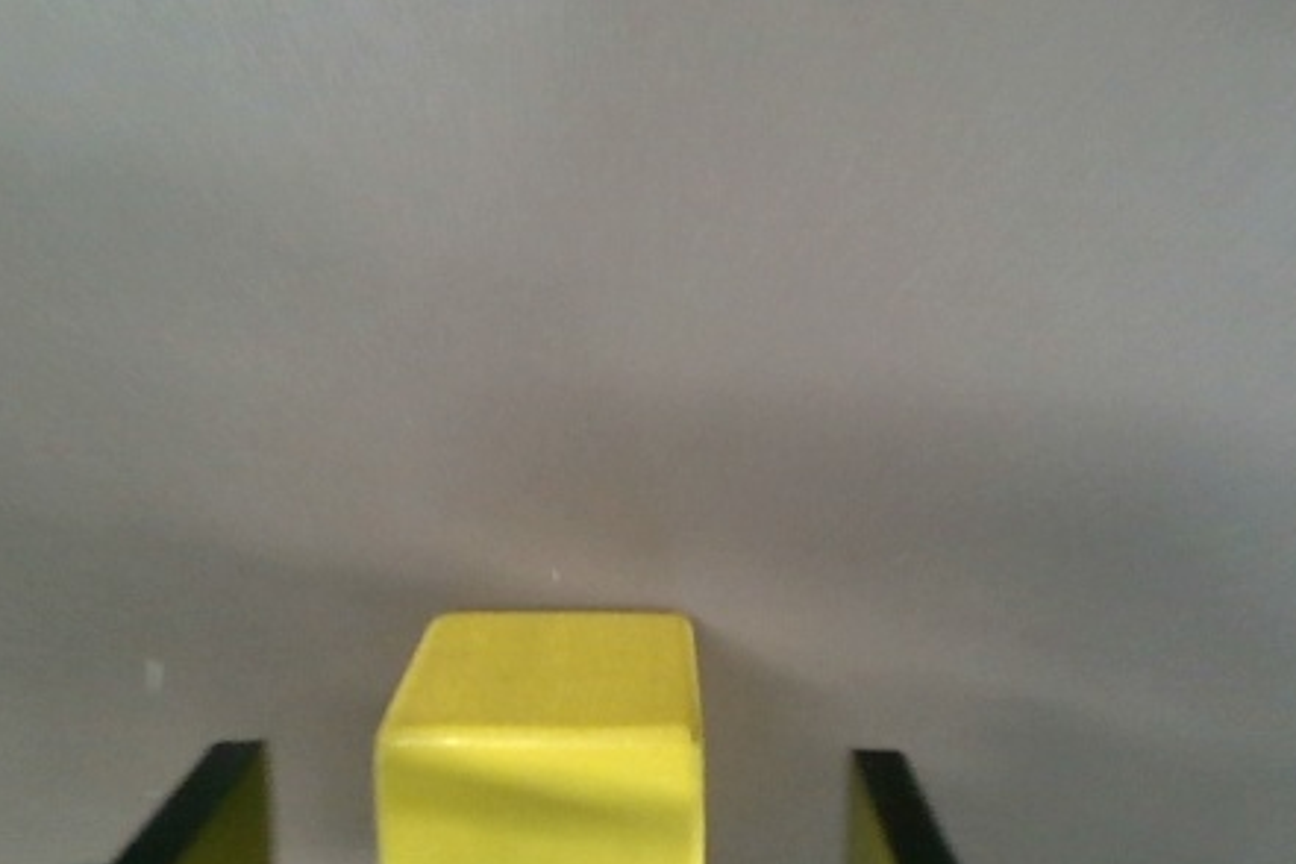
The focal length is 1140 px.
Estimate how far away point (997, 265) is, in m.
0.202
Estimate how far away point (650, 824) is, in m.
0.169
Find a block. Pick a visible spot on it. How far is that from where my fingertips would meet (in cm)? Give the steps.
Where the fingertips would meet: pixel (567, 791), depth ~ 16.4 cm
Block: pixel (539, 762), depth ~ 16.8 cm
Forward = object depth - fingertip depth = 16.8 - 16.4 = 0.4 cm
Right of the fingertips ~ -0.4 cm
Down from the fingertips ~ -0.3 cm
Total distance = sqrt(forward**2 + right**2 + down**2) = sqrt(0.4**2 + (-0.4)**2 + (-0.3)**2) = 0.6 cm
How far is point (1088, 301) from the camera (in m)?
0.202
